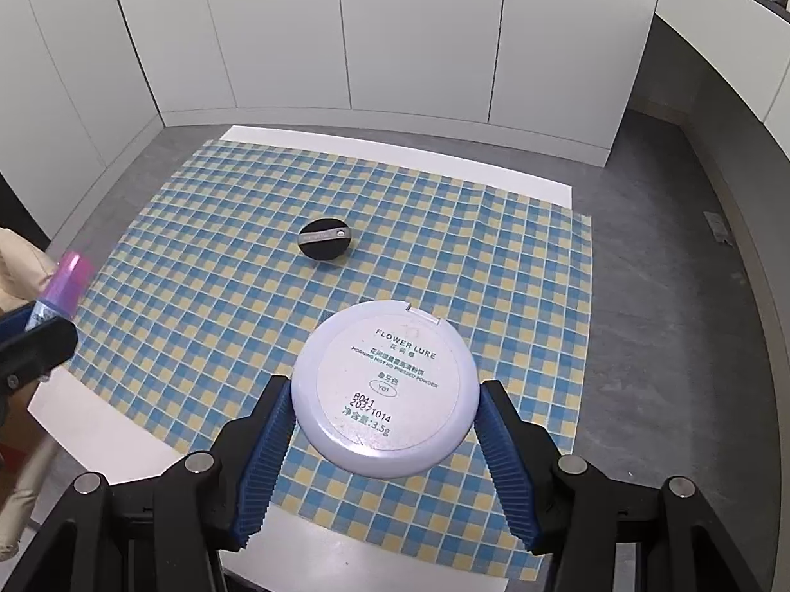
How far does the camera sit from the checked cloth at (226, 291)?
roughly 408mm

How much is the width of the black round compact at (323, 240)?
roughly 56mm

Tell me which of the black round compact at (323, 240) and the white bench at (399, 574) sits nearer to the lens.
the white bench

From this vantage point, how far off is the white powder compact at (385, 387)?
roughly 110mm

